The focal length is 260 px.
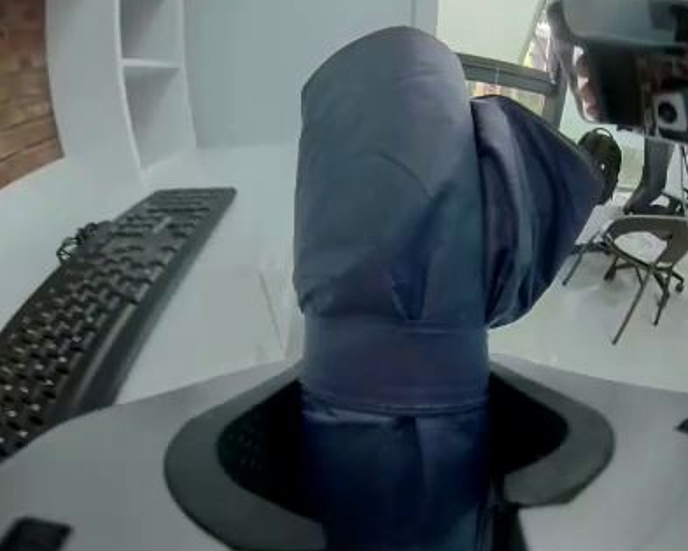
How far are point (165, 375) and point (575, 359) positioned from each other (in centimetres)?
152.1

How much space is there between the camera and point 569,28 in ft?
0.24

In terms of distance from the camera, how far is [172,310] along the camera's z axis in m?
0.21

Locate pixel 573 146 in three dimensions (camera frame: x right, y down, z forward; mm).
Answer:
(87, -48, 70)

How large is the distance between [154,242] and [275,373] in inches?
9.90

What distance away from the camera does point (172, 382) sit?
0.527 feet

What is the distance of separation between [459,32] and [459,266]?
5.591 ft

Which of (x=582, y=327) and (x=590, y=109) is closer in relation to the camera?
(x=590, y=109)

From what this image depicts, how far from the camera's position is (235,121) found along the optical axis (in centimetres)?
93.6

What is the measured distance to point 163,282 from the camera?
22.4 centimetres

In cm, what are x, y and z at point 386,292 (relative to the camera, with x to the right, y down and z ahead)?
(1.2, 0.5, 7.7)

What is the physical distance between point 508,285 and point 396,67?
0.09 meters

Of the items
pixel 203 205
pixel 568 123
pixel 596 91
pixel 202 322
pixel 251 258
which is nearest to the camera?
pixel 596 91

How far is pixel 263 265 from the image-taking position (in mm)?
269

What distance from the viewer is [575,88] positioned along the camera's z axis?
0.12 m

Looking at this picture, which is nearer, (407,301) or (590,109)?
(407,301)

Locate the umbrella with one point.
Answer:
(389, 226)

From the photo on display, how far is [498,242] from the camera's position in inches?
3.14
